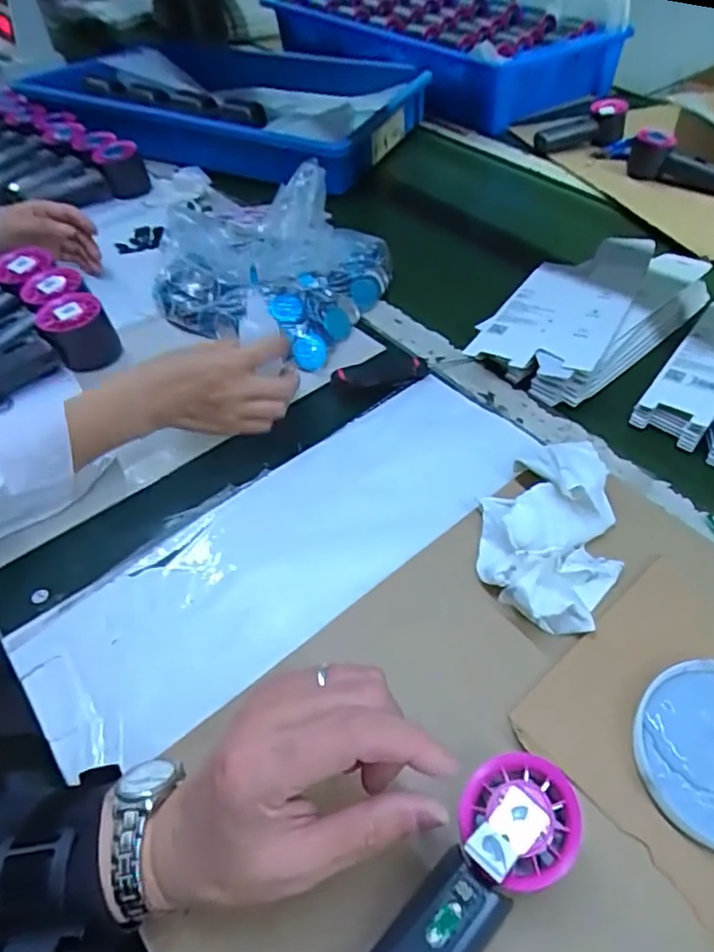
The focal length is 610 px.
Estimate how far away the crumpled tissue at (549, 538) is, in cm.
44.0
